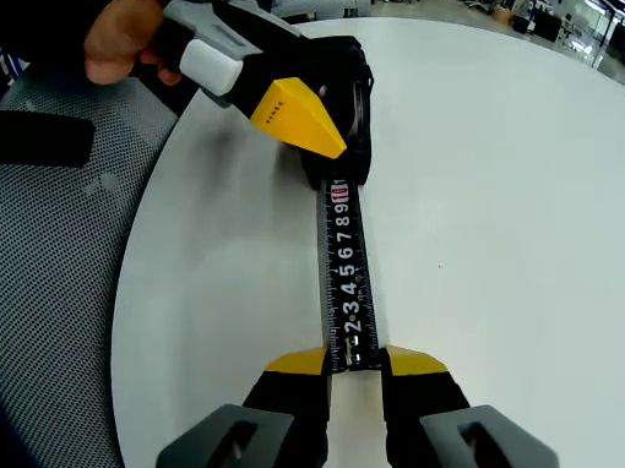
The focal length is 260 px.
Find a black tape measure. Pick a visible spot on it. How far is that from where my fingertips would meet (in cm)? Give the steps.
Where the fingertips would meet: pixel (356, 345), depth ≈ 12.5 cm
Black tape measure: pixel (348, 310), depth ≈ 12.3 cm
Ahead = object depth - fingertip depth = 12.3 - 12.5 = -0.2 cm
Right of the fingertips ≈ -0.4 cm
Down from the fingertips ≈ -2.1 cm
Straight-line distance = √(ahead² + right² + down²) = √((-0.2)² + (-0.4)² + (-2.1)²) = 2.1 cm
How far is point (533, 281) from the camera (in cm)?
13.9
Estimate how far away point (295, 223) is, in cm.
16.5
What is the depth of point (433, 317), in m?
0.13
